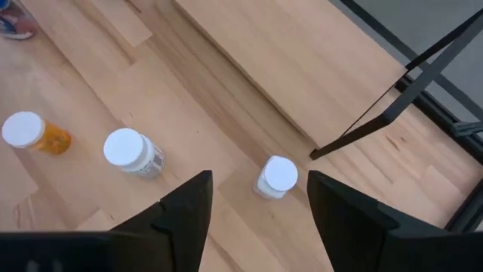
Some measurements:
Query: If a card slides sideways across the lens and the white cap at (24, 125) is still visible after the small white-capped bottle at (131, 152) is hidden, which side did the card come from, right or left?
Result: right
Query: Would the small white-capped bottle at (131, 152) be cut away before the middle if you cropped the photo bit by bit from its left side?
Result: yes
